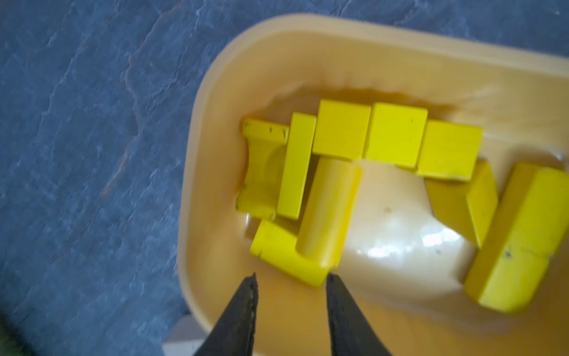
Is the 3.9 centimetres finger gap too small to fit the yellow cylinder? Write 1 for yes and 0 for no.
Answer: 0
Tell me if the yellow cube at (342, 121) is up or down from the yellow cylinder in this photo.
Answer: up
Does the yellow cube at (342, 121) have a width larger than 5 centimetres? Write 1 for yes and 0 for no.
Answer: 0
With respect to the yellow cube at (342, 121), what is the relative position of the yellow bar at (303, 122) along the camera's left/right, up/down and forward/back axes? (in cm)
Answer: 2.3 centimetres to the left, 0.0 centimetres down, 0.2 centimetres forward
